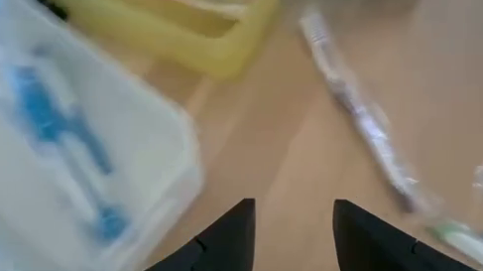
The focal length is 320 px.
The in-plane displacement between the gripper axis and the white bin at x=13, y=232 amounts to 19.7 cm to the left and 7.8 cm down.
The in-plane displacement between the gripper axis and the toothbrush at x=334, y=69 amounts to 4.9 cm to the right and 3.2 cm up.
Depth-wise, along the approach, the white bin at x=13, y=232 lies in front of the fingers by 10.6 cm.
Seen from the camera, the toothbrush at x=334, y=69 lies at a depth of 27.0 cm.
